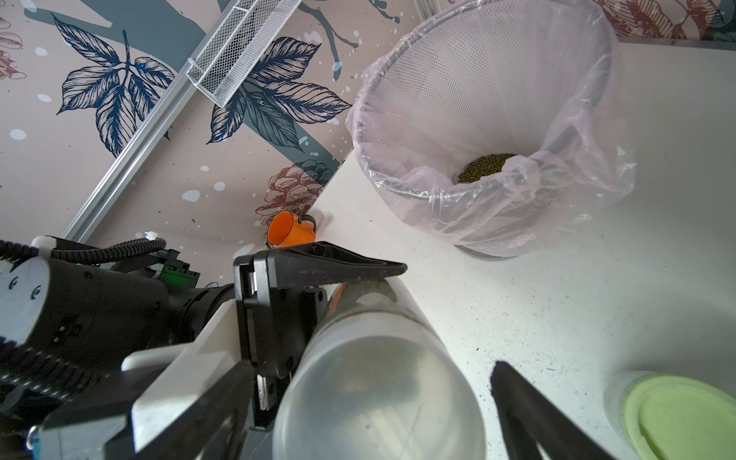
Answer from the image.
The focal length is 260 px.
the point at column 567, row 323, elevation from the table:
0 mm
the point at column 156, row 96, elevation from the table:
375 mm
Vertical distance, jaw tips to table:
372 mm
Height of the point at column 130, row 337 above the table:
396 mm
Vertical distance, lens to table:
466 mm
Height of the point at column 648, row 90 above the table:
0 mm
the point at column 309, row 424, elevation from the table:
388 mm
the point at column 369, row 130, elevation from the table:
263 mm
